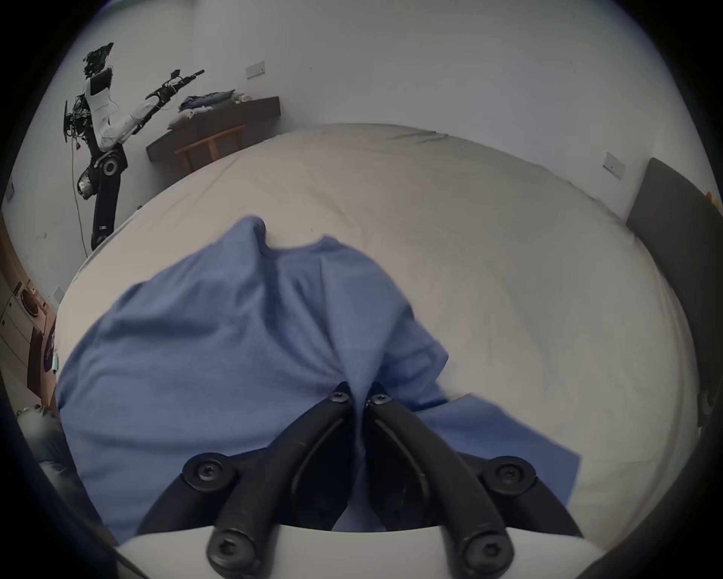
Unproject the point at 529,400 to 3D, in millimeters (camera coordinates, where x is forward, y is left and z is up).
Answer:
(119, -130, -85)

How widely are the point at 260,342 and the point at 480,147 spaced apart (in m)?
1.08

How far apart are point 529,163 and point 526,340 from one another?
3.625 ft

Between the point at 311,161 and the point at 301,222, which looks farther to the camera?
the point at 311,161

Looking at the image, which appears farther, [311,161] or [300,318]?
[311,161]

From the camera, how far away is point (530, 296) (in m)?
0.18

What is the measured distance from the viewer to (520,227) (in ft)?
0.91

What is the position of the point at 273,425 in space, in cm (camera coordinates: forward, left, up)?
(11.0, 5.5, -8.5)

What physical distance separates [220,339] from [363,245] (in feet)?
0.55

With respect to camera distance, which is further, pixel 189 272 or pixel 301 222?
pixel 301 222

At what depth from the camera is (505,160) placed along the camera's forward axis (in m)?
0.62

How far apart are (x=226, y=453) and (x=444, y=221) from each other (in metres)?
0.33

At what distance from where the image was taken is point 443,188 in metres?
0.35

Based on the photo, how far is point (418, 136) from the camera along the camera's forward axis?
0.72 meters

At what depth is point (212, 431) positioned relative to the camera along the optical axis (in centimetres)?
10.0

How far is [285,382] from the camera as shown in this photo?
129 millimetres

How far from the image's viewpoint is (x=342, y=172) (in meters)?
0.39

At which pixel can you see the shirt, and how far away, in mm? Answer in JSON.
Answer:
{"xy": [235, 345], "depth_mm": 141}
